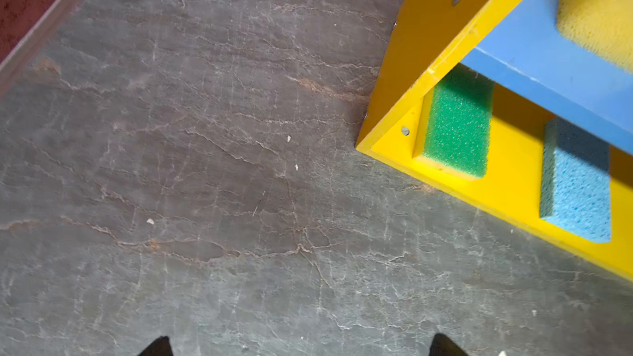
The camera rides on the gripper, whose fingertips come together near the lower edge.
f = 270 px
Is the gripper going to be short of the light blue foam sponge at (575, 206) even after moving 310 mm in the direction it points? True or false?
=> False
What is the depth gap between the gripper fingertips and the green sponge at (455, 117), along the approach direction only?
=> 21.9 cm
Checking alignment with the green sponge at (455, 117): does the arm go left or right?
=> Right
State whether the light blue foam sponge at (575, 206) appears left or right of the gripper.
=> Right
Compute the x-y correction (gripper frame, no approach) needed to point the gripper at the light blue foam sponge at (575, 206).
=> Right 29.6 cm and down 5.1 cm
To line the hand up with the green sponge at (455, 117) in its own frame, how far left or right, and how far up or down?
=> Right 16.0 cm and up 3.2 cm
